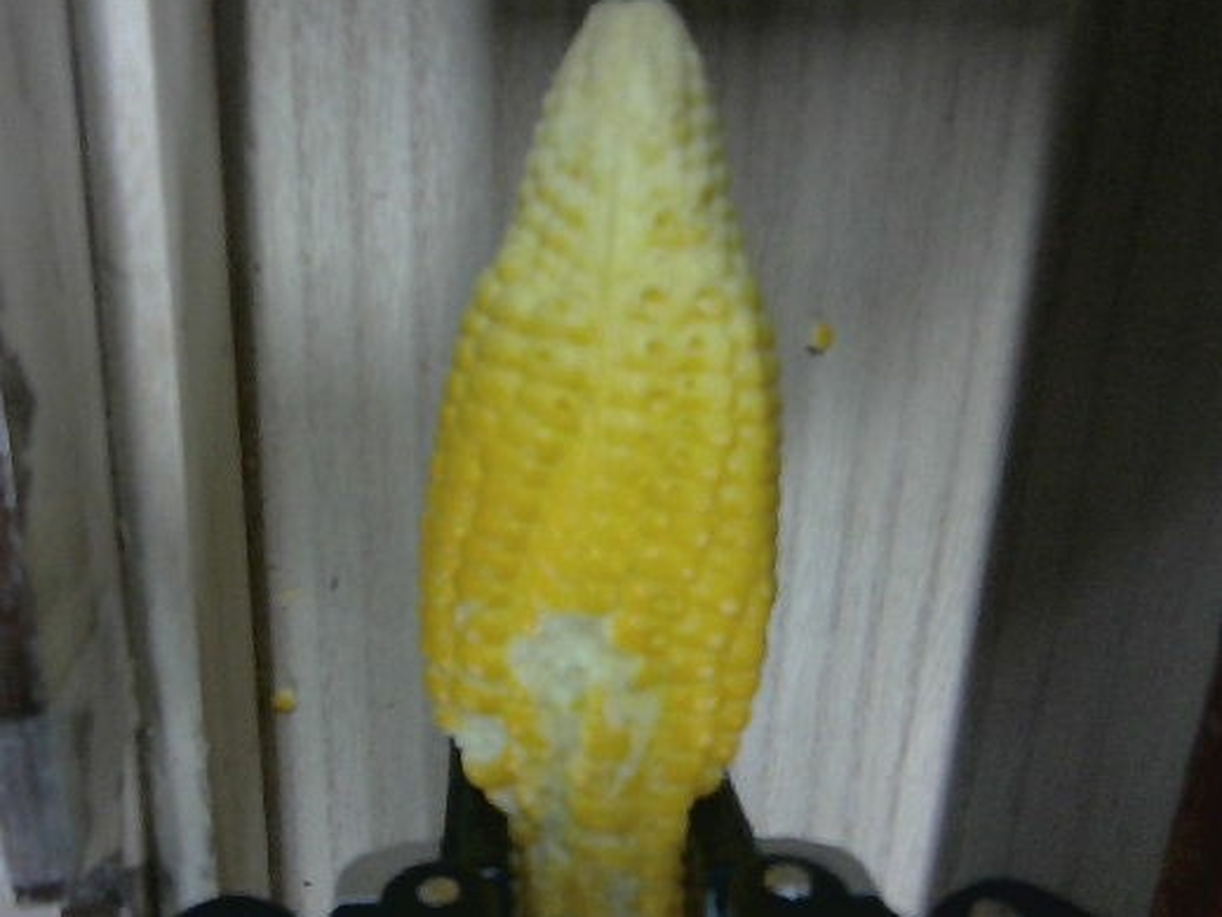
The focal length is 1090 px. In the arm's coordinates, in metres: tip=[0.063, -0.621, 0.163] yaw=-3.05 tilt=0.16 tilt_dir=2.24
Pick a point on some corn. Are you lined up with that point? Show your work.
Corn: at (600, 506)
Where the gripper would land: (579, 795)
Gap right in the picture ≈ -0.002 m
Gap up in the picture ≈ 0.055 m
Picture right, in the arm's axes = (cos(yaw), sin(yaw)) = (cos(-3.05), sin(-3.05)) = (-0.996, -0.091)
Picture up, in the arm's axes = (-sin(yaw), cos(yaw)) = (0.091, -0.996)
Move = gap right × picture right + gap up × picture up = -0.002 × (-0.996, -0.091) + 0.055 × (0.091, -0.996) = (0.007, -0.055) m
Goal = tip + move = (0.063, -0.621) + (0.007, -0.055) = (0.070, -0.676) m
Distance to move = √(0.007² + (-0.055)²) = 0.055 m
Lined up (within 0.02 m)? 0.055 ≥ 0.02, so no
